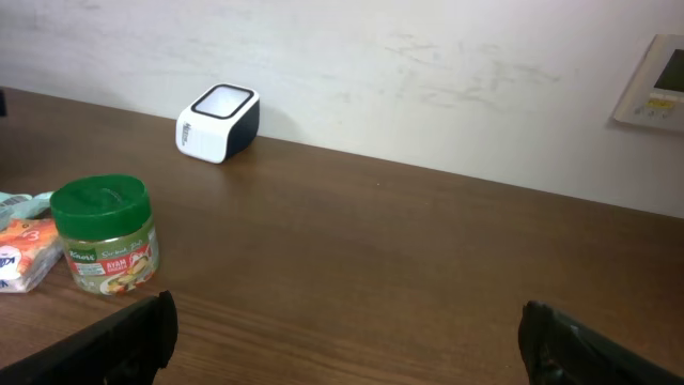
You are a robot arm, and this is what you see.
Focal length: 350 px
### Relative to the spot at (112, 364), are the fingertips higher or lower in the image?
Higher.

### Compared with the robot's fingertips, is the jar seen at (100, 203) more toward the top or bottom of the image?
Top.

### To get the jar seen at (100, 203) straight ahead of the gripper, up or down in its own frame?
Down.

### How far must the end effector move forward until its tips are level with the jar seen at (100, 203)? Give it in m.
0.166 m.

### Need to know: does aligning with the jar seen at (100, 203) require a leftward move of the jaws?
Yes.

